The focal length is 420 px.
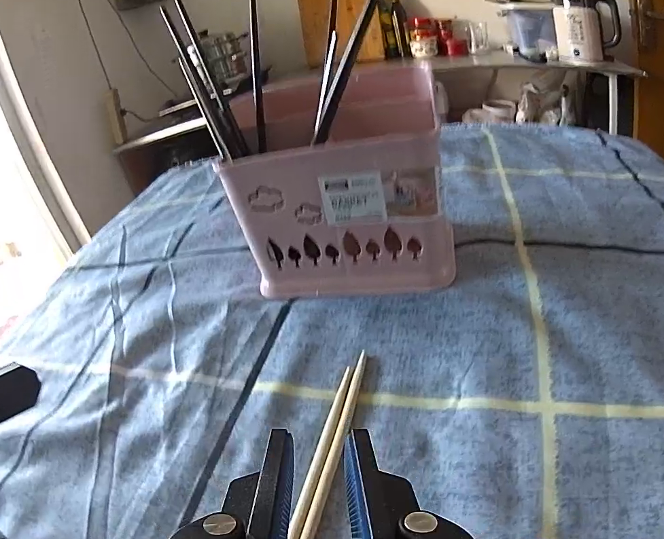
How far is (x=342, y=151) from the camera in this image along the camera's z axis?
241mm

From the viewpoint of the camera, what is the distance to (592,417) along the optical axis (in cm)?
16.9

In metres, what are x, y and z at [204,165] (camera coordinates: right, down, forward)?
(-0.213, -0.183, 0.677)

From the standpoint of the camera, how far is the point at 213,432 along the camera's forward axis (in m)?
0.22

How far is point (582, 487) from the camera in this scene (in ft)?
0.47

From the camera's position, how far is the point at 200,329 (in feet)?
0.97

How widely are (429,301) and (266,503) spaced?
20.8 centimetres

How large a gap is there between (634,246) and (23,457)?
1.624 feet

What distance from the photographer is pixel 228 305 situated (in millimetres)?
308

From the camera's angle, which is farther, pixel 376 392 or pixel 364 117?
pixel 364 117

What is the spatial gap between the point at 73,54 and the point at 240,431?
164.0 cm

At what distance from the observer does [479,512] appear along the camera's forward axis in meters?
0.15

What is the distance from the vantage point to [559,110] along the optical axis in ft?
4.26

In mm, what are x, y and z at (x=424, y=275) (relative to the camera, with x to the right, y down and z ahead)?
(63, 3, 282)

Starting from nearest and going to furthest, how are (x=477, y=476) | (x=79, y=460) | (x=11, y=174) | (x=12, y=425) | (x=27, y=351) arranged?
(x=477, y=476) < (x=79, y=460) < (x=12, y=425) < (x=27, y=351) < (x=11, y=174)

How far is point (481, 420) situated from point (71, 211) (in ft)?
5.14

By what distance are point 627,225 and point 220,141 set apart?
334 millimetres

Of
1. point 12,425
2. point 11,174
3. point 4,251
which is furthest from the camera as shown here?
point 4,251

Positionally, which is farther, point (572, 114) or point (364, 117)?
point (572, 114)

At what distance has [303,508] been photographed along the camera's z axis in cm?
16.8

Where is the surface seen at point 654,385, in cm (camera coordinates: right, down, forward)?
(17.6, 5.4, 17.0)

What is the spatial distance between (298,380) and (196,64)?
22.9 cm

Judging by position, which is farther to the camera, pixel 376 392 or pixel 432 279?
pixel 432 279
